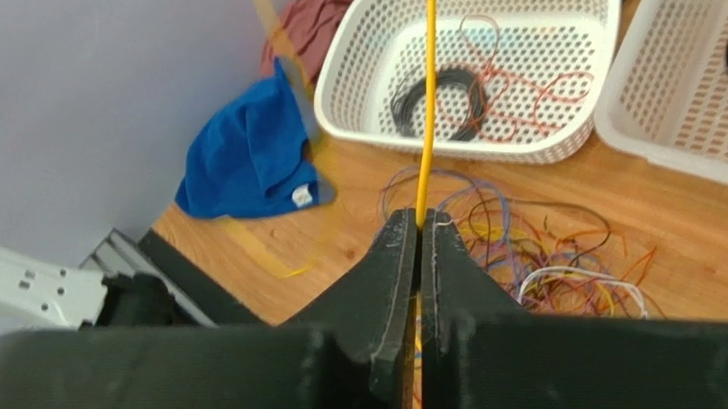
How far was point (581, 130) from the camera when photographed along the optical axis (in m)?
0.549

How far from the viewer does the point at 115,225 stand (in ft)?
3.003

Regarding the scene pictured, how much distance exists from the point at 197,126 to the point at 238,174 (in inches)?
6.38

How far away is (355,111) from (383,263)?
0.670m

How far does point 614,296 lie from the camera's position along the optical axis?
509 mm

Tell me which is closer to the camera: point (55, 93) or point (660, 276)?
point (660, 276)

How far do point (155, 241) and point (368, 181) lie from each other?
1.133 feet

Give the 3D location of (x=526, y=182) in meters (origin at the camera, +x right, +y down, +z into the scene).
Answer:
(0.177, -0.025, 0.616)

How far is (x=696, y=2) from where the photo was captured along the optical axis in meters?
0.542

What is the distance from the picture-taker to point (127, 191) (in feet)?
2.977

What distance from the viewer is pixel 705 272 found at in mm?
481

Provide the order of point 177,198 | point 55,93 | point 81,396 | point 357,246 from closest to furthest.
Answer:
point 81,396 < point 357,246 < point 55,93 < point 177,198

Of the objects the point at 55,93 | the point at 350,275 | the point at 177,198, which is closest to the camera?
the point at 350,275

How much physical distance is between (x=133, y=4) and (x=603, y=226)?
0.680 meters

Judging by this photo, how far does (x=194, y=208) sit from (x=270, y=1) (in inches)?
14.39

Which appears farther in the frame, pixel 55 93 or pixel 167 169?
pixel 167 169

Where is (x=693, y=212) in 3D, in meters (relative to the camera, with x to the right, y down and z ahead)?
(0.305, 0.008, 0.512)

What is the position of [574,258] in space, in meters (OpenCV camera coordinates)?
(0.202, 0.051, 0.544)

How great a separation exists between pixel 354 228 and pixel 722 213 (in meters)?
0.391

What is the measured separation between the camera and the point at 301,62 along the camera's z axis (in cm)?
88.1

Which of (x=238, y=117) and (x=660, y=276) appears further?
(x=238, y=117)

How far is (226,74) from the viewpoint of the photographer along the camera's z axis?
94.2 centimetres

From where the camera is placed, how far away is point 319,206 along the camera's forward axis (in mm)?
747
